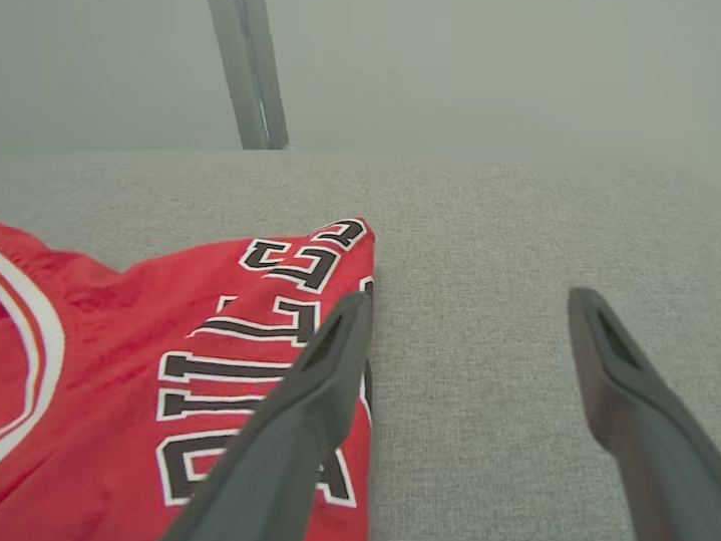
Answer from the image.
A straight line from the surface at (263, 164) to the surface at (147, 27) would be 43 centimeters long.
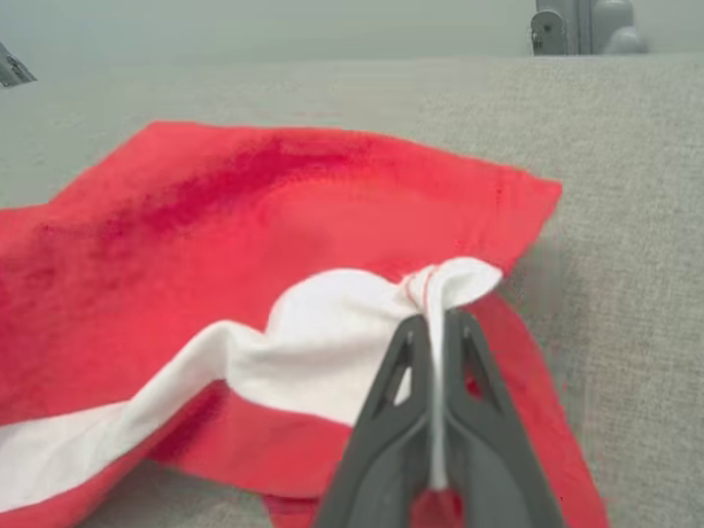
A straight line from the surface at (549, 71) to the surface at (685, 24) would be 36 centimeters long.
